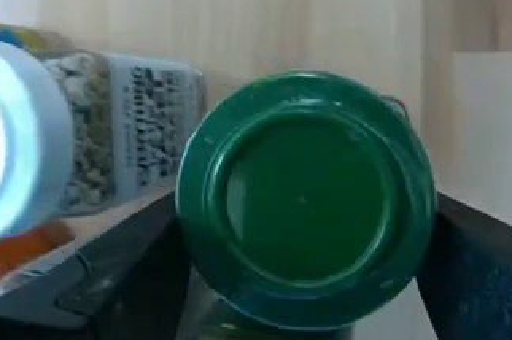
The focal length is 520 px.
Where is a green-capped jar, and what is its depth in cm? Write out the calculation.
Pixel: (307, 196)
Endpoints: (266, 78), (348, 322)
Span in the image = sqrt((348 - 266)^2 + (322 - 78)^2) = 257 px
Real span: about 4.3 cm
Distance = focal length * real span / span in the image = 520 * 4.3 / 257 = 8.7 cm
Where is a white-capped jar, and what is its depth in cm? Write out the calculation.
Pixel: (18, 139)
Endpoints: (21, 232), (40, 55)
Span in the image = sqrt((40 - 21)^2 + (232 - 55)^2) = 178 px
Real span: about 3.9 cm
Distance = focal length * real span / span in the image = 520 * 3.9 / 178 = 11.4 cm
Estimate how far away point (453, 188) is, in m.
0.226
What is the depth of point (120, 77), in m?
0.139
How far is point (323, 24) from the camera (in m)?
0.192
